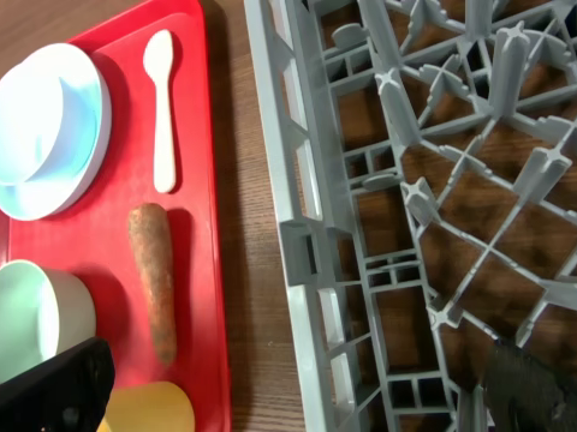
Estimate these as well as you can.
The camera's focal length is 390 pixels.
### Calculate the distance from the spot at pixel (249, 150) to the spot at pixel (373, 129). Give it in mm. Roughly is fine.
101

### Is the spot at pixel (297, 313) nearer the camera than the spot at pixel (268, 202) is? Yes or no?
Yes

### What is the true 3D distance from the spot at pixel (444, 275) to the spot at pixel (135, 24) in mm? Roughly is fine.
363

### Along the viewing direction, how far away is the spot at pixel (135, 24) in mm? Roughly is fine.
383

